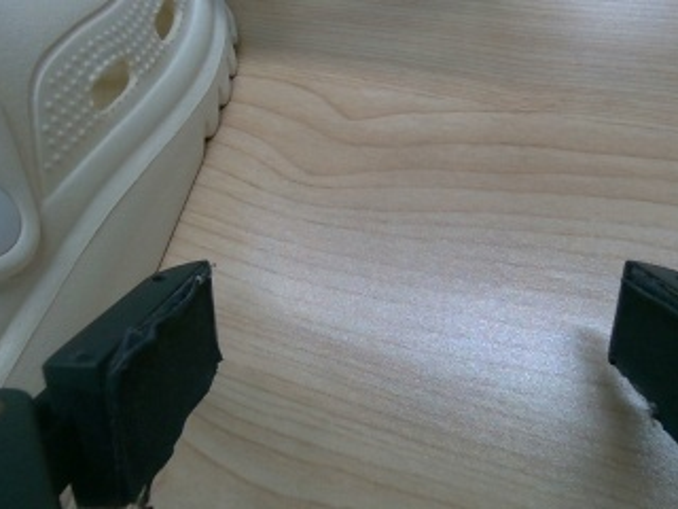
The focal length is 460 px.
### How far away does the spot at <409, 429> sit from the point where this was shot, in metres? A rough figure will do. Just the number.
0.12

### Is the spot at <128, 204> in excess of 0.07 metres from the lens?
yep

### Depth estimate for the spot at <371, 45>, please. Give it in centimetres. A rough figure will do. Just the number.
18

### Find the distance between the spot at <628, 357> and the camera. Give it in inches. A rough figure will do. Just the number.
3

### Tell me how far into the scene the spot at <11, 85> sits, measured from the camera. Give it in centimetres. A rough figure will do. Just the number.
11

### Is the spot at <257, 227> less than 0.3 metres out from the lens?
yep

